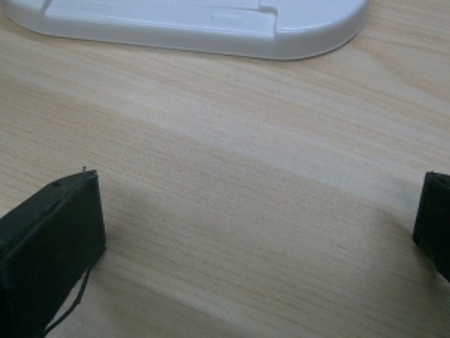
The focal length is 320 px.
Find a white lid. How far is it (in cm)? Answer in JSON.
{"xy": [267, 21], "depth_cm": 12.5}
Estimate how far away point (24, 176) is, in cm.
10.8
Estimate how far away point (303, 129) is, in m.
0.115
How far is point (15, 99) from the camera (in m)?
0.122
